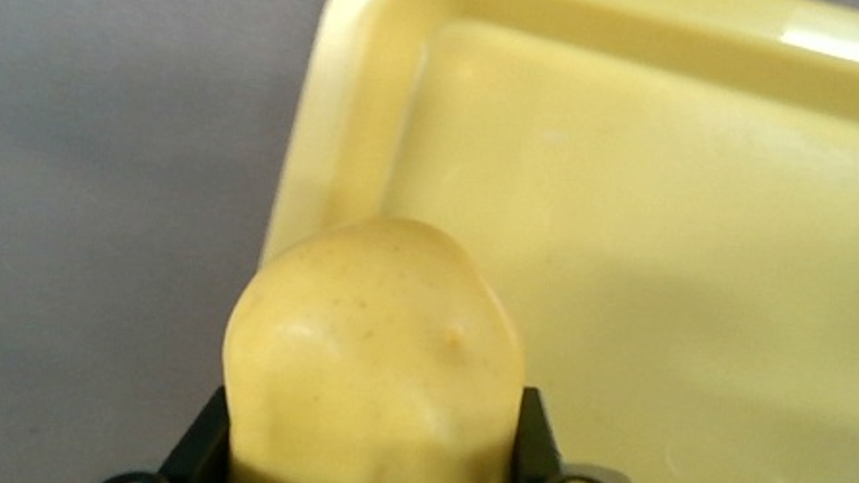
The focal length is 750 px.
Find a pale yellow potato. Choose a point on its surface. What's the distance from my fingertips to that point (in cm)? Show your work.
Where the fingertips would meet: pixel (377, 457), depth ≈ 16.4 cm
Pale yellow potato: pixel (376, 360), depth ≈ 13.1 cm
Ahead = object depth − fingertip depth = 13.1 − 16.4 = -3.3 cm
Right of the fingertips ≈ 0.2 cm
Down from the fingertips ≈ -3.0 cm
Distance = √(ahead² + right² + down²) = √((-3.3)² + 0.2² + (-3.0)²) = 4.5 cm
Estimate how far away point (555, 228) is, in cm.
22.6
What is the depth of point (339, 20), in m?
0.215
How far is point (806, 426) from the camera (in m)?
0.218
